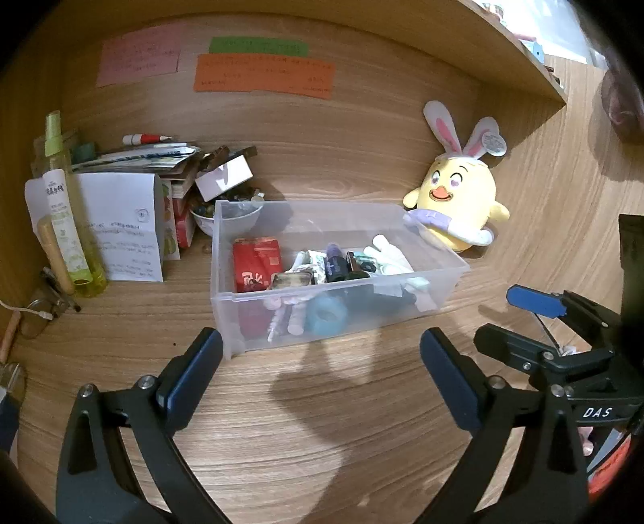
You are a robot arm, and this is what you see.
Q: Compute the depth of the point at column 184, row 180 in camera coordinates.
A: 10.0 inches.
Q: Does the point at column 228, row 385 fall at a range of less than 5 inches from the camera?
A: No.
Q: I want to know how far the point at column 466, row 394 is from the point at column 388, row 79.
A: 17.5 inches.
Q: From this vantage point, how far off is the point at column 481, row 142?
A: 13.7 inches.
Q: Report the depth value at the point at column 506, row 235.
A: 14.6 inches.
Q: How much farther into the scene does the point at column 388, row 79 lie than the point at column 466, row 394?
A: 10.3 inches.
Q: Now find how far the point at column 506, row 235 is from the point at column 228, row 385.
A: 19.4 inches.
